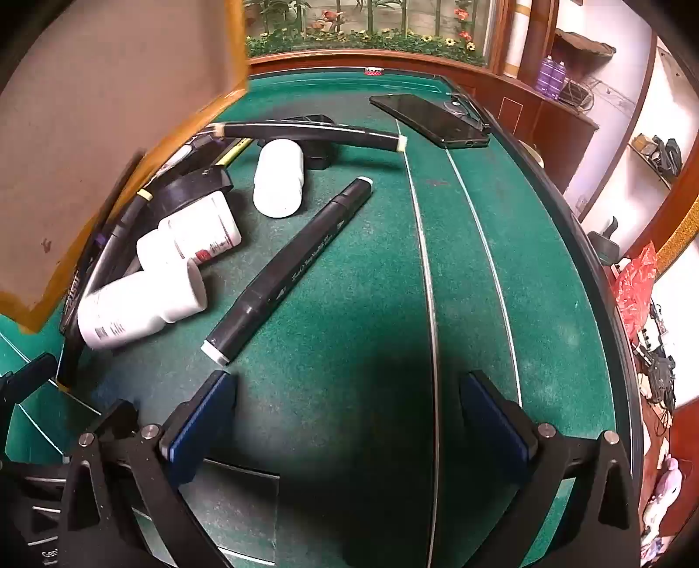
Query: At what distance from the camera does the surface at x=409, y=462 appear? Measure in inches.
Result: 3.8in
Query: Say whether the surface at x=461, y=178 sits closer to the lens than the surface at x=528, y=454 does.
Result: No
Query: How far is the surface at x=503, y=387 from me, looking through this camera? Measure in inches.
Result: 4.4in
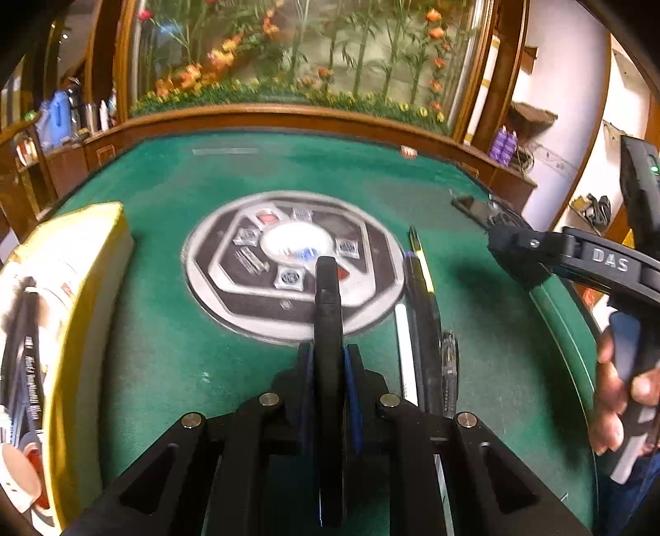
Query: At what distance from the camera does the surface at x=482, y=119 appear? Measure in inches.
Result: 40.9in
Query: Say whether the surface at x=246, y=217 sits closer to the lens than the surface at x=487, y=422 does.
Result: No
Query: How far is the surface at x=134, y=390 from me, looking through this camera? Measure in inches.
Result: 4.2in
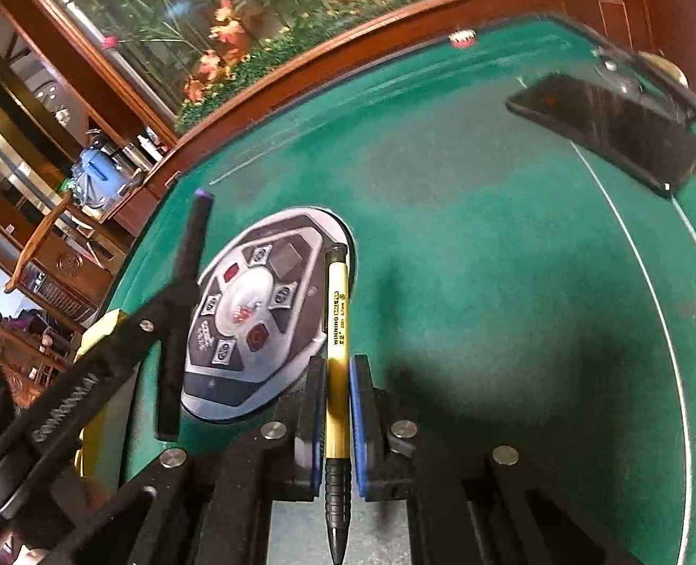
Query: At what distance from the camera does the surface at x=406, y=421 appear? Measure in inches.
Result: 3.3in
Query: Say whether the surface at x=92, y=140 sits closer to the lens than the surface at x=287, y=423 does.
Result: No
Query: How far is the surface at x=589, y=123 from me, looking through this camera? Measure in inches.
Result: 6.3in
